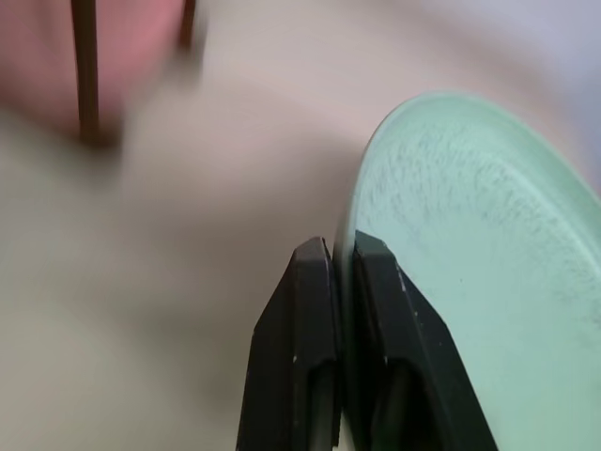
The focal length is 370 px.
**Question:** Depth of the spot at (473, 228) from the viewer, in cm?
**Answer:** About 15.5 cm.

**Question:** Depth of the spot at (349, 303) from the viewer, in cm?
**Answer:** About 7.4 cm.

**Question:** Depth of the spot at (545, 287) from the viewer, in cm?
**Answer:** About 17.1 cm.

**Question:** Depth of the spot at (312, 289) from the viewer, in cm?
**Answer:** About 6.9 cm.

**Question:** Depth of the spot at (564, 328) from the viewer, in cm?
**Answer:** About 16.5 cm.

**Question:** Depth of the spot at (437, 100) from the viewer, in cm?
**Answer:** About 14.6 cm.

